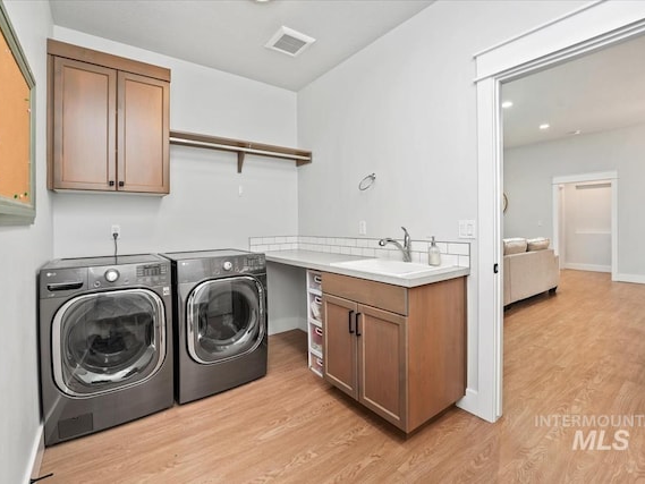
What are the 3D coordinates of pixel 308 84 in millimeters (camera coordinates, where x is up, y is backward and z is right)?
(1724, -3465, -155)

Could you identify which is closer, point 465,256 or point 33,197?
point 33,197

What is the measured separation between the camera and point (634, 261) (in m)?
6.06

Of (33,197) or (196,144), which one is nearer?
(33,197)

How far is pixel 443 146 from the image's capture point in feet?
7.20

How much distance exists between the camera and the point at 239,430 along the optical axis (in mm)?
1909

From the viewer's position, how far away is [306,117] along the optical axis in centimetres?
354

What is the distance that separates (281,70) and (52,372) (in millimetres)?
3032

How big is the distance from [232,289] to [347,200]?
1.37 meters

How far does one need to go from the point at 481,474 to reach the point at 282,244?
103 inches

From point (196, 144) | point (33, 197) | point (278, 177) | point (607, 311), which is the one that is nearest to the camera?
point (33, 197)

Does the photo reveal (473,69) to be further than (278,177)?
No

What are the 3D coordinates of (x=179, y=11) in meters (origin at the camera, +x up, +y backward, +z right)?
(1.65, -2.23, -1.03)

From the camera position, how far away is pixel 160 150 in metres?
2.43

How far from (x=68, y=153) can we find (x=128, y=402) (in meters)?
1.68

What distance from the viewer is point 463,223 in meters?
2.09

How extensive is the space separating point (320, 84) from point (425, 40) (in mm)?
1292

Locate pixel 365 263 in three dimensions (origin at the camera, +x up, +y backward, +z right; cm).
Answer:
(-16, -240, 32)

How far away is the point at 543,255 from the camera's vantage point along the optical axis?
4.85 metres

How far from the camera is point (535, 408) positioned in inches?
83.6

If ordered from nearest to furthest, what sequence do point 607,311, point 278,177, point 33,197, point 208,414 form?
point 33,197 < point 208,414 < point 278,177 < point 607,311

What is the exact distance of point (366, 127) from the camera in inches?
110

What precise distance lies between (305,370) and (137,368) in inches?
50.6
